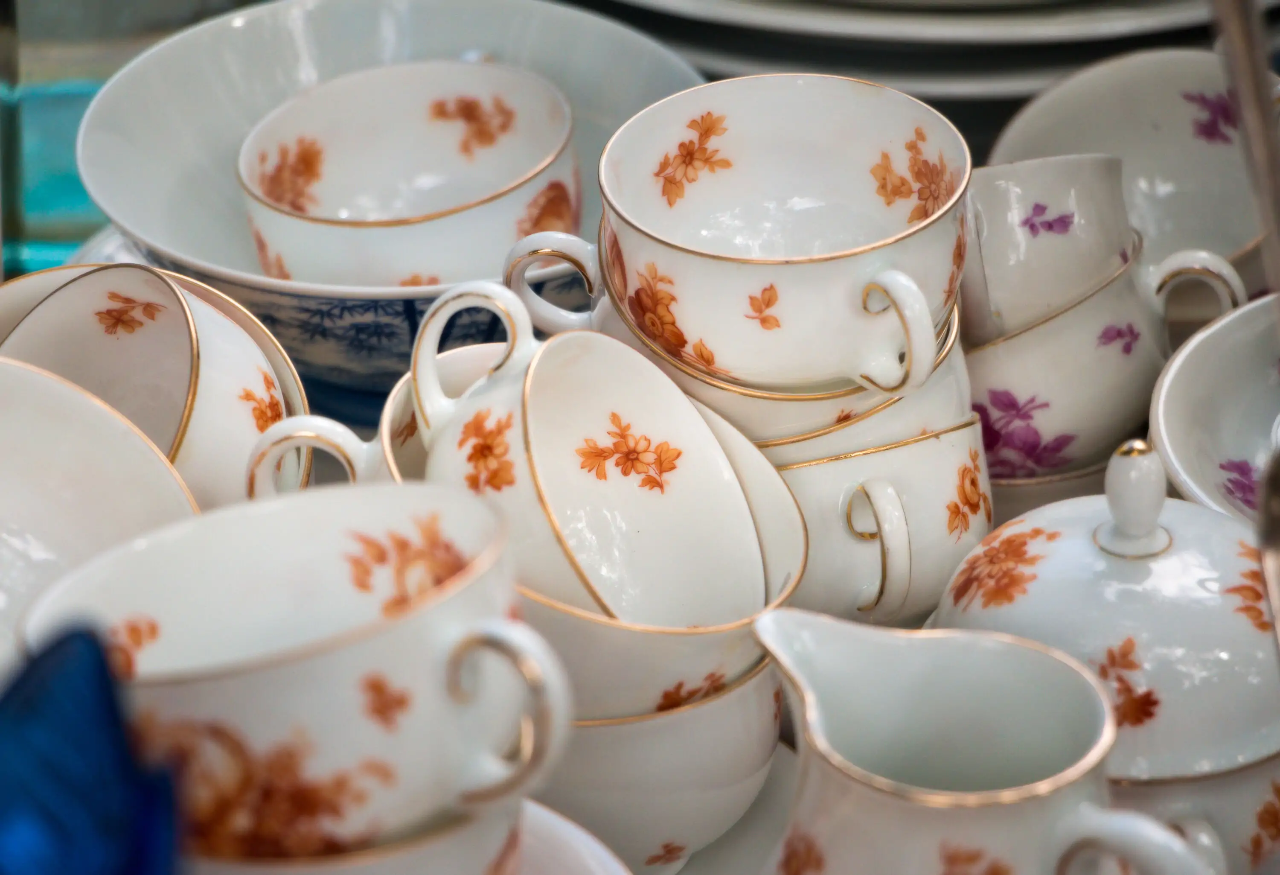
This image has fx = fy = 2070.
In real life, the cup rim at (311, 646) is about 3.5 inches long.
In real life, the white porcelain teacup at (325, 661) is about 4.1 inches long.
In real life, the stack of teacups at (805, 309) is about 5.8 inches long.
